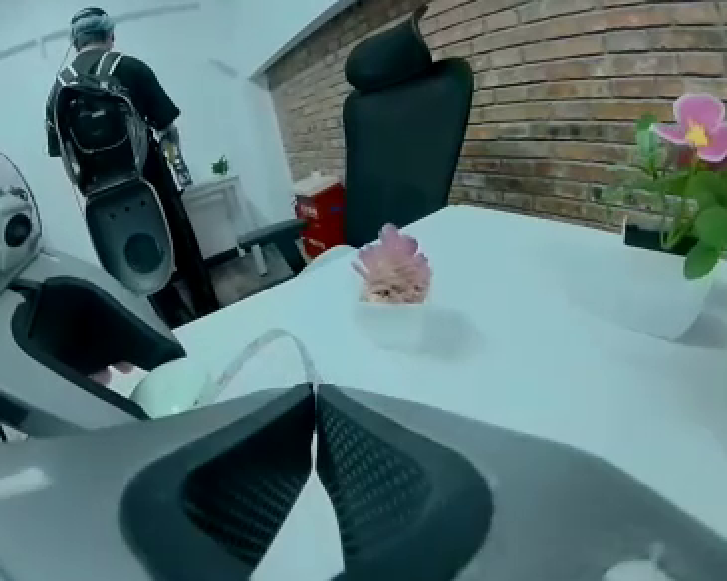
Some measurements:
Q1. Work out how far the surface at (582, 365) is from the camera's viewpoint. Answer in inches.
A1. approximately 7.2 inches

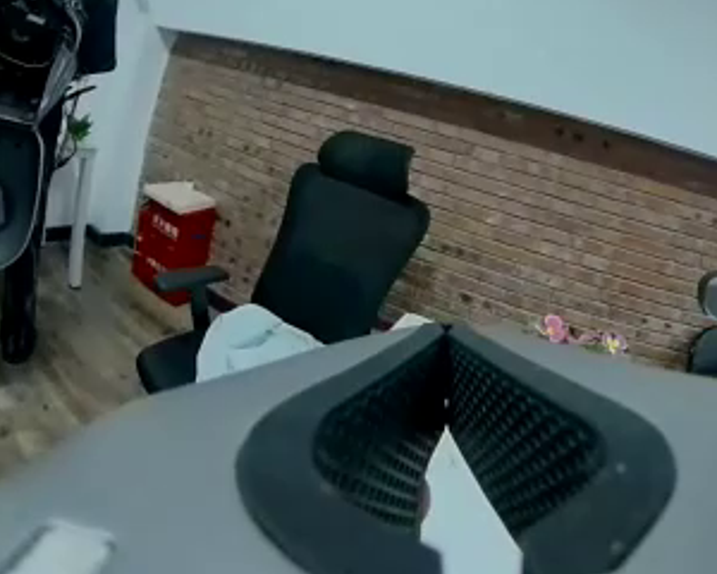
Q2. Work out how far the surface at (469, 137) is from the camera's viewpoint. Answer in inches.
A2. approximately 50.3 inches

